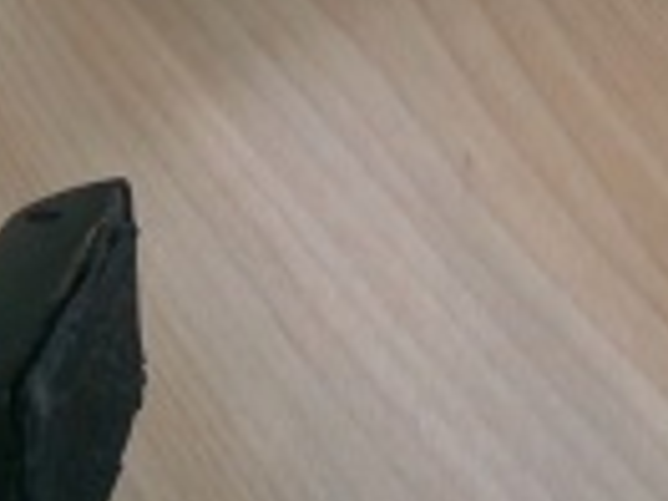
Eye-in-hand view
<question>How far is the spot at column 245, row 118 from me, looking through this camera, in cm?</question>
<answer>19.3 cm</answer>
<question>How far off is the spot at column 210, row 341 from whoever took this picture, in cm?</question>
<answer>17.9 cm</answer>
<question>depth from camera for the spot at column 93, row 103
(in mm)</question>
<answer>185 mm</answer>
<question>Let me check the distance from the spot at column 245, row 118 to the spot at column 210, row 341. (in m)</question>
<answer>0.040 m</answer>
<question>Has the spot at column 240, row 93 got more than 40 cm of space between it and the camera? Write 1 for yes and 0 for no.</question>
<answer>0</answer>
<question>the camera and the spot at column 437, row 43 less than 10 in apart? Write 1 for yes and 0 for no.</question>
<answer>1</answer>
